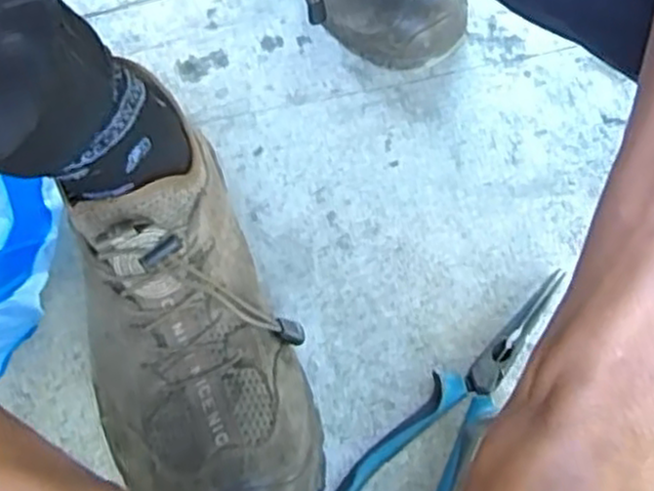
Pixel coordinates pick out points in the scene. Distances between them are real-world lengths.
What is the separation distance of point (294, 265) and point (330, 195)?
0.185ft

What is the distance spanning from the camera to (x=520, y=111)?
0.51 m

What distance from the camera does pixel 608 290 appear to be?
0.766ft

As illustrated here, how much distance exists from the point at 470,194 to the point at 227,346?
0.644 ft

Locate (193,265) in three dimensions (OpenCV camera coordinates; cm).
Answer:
(-6.7, 1.0, 38.4)

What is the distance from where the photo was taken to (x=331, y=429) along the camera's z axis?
421 millimetres

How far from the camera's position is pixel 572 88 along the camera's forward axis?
518mm

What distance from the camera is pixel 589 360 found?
9.30 inches

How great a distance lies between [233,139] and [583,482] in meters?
0.35

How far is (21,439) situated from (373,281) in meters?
0.26

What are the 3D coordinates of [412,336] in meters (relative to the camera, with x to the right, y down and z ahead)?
(0.052, 0.054, 0.443)

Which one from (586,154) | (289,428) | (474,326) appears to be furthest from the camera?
(586,154)

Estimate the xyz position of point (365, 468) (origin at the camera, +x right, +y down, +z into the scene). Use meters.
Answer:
(0.021, 0.118, 0.393)

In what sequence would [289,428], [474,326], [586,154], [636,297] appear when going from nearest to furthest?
[636,297], [289,428], [474,326], [586,154]

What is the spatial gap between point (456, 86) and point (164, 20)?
0.21 m

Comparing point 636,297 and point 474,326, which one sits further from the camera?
point 474,326

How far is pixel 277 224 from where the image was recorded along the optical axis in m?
0.49

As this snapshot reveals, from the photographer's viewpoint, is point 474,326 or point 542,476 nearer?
point 542,476

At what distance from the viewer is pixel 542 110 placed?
1.677 feet

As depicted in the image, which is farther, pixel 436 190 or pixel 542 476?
pixel 436 190

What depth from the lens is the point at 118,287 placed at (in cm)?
39.0

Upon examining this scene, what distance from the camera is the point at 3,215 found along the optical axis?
45.0 centimetres

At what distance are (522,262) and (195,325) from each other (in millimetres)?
205
